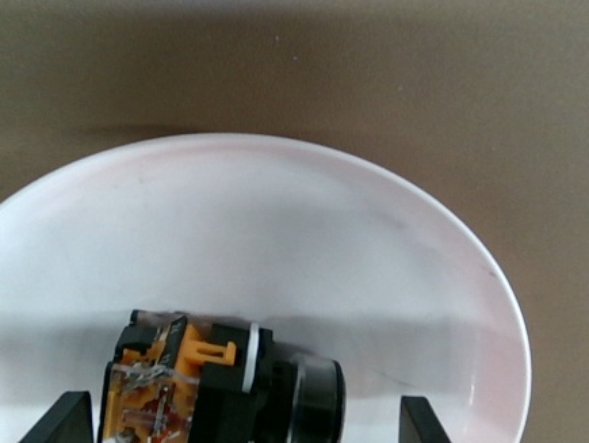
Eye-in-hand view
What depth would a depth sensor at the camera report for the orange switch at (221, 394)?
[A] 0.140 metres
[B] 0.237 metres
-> [A] 0.140 metres
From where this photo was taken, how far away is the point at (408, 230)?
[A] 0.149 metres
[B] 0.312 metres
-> [A] 0.149 metres
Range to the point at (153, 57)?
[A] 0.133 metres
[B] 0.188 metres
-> [A] 0.133 metres
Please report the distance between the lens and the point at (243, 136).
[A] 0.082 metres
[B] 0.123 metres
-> [B] 0.123 metres
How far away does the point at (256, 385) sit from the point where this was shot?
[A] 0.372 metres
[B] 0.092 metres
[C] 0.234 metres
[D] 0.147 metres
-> [D] 0.147 metres
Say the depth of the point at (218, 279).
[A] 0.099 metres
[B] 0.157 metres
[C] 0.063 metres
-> [B] 0.157 metres
